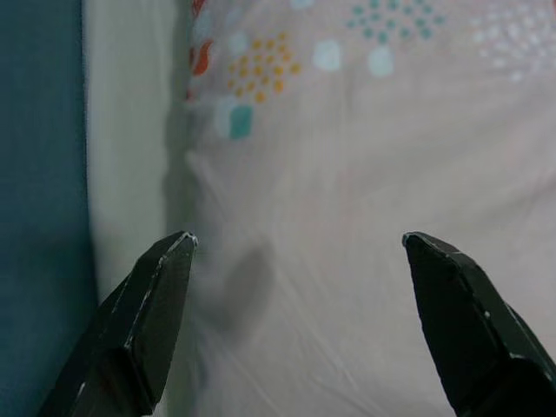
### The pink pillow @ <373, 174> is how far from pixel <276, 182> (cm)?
That's roughly 6.2 centimetres.

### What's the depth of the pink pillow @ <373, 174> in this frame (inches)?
8.8 inches.

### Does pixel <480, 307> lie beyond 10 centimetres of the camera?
Nope.

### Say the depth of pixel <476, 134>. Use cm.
Somewhere near 24.7 centimetres.

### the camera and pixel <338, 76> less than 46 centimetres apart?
Yep.

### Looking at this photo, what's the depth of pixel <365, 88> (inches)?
Its depth is about 9.6 inches.

